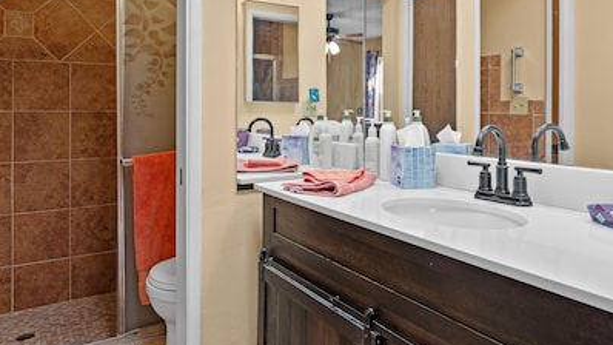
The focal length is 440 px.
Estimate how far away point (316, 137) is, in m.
1.908
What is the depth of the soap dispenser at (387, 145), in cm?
170.6
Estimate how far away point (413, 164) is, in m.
1.534
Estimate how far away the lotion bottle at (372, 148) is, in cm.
176.9
